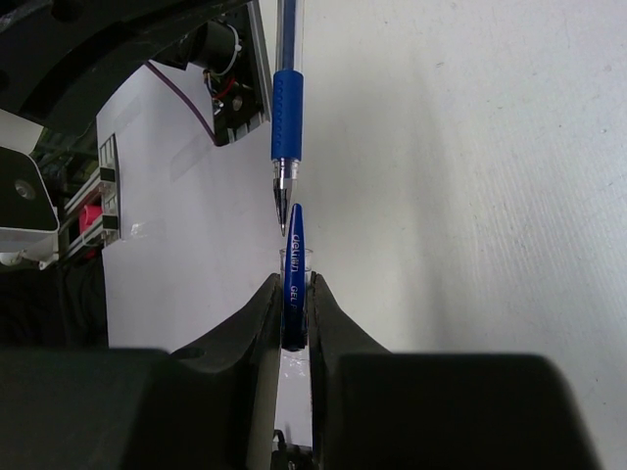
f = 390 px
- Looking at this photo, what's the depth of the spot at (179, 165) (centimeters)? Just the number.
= 63.2
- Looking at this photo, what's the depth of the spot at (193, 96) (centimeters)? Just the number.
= 60.6
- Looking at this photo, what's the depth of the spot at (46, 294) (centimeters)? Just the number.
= 92.9
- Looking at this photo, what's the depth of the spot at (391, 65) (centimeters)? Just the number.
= 36.1
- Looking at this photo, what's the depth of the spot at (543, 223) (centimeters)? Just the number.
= 27.0
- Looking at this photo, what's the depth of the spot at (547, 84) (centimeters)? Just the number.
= 27.1
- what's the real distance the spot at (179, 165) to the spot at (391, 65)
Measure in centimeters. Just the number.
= 40.3
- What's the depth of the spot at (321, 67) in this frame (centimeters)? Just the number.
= 42.2
